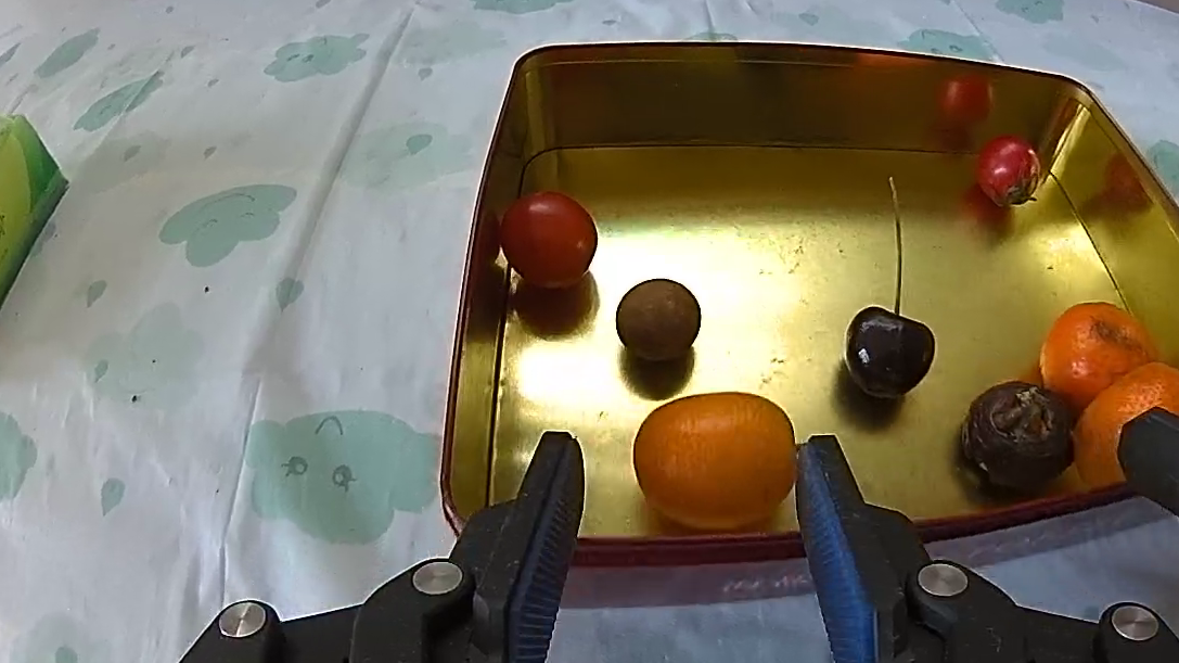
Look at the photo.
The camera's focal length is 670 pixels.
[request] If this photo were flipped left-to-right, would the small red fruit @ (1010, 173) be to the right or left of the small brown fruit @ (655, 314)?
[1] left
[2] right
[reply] [1]
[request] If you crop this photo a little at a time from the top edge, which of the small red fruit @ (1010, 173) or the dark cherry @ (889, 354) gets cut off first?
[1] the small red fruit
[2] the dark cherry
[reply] [1]
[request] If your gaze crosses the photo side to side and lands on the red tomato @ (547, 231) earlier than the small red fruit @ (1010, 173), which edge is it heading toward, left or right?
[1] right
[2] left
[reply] [1]
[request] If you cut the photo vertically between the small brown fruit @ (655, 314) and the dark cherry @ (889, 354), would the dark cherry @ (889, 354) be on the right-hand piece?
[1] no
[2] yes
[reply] [2]
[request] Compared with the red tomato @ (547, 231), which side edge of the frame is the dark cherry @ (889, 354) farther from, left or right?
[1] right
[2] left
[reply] [2]
